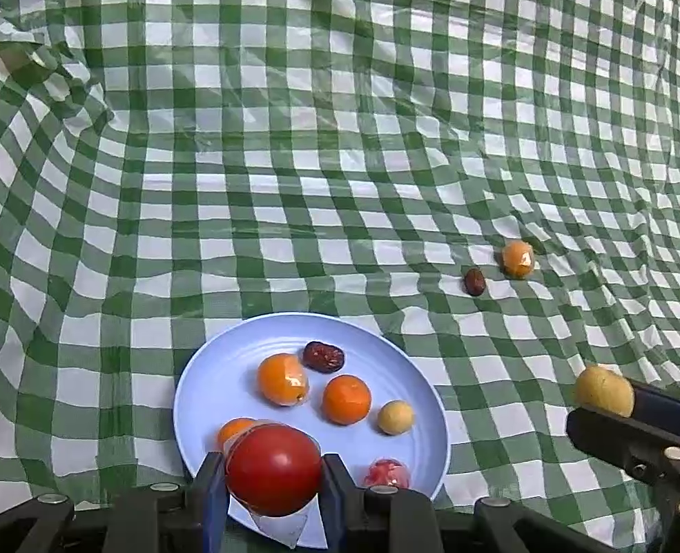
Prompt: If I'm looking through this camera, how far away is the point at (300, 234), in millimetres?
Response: It's roughly 545 millimetres from the lens.

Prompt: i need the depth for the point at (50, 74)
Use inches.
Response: It's roughly 17.9 inches from the lens.

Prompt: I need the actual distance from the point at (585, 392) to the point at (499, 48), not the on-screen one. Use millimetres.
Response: Straight line: 686 millimetres.

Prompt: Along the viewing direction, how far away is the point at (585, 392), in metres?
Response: Looks like 0.184 metres.

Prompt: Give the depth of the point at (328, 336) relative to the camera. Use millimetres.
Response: Close to 424 millimetres.

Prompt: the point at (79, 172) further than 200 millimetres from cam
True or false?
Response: true

